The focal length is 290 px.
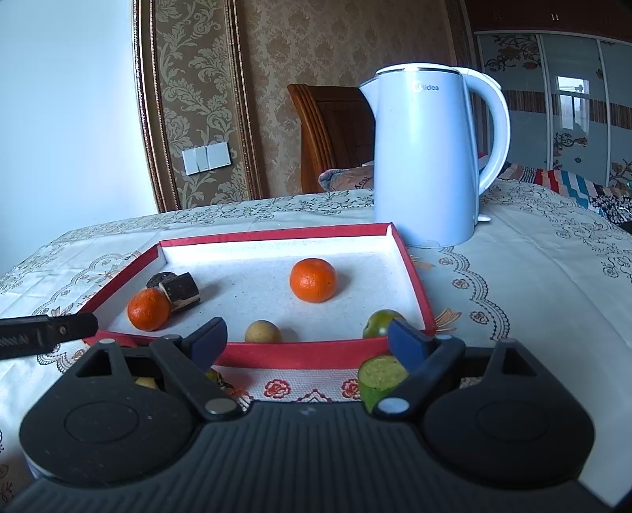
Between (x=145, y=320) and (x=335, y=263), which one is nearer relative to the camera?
(x=145, y=320)

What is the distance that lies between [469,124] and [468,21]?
11.273 feet

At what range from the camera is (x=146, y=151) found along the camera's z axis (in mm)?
841

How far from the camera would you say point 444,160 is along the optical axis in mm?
321

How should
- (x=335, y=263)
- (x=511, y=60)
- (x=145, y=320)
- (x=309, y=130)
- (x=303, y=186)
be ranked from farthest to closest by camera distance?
(x=511, y=60), (x=303, y=186), (x=309, y=130), (x=335, y=263), (x=145, y=320)

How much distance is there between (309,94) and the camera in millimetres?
1177

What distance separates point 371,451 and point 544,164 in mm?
3687

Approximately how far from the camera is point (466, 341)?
19.3 cm

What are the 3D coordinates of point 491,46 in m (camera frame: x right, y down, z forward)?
(2.151, -2.373, 2.303)

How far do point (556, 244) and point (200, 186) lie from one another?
3.415 feet

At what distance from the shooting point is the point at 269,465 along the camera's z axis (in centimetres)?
4.0

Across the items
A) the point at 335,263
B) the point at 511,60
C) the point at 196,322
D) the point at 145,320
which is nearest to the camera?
the point at 145,320

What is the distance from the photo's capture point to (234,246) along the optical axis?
1.211 ft

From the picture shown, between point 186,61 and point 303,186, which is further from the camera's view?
point 303,186

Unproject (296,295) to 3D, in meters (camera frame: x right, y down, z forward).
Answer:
(-0.010, 0.042, 0.267)

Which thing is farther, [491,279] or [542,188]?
[542,188]

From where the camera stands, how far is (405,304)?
24.9 cm

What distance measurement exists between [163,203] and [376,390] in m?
0.972

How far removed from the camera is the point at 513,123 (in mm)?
2548

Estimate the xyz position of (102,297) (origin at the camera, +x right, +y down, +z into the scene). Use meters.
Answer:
(-0.230, 0.054, 0.271)

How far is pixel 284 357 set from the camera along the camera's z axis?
19.0 centimetres

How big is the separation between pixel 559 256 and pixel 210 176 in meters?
1.043

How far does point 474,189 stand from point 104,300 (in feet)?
1.563
